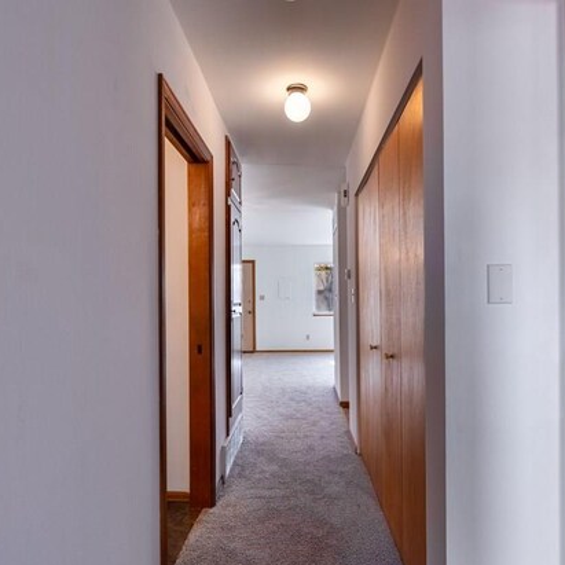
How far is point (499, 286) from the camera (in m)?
1.217
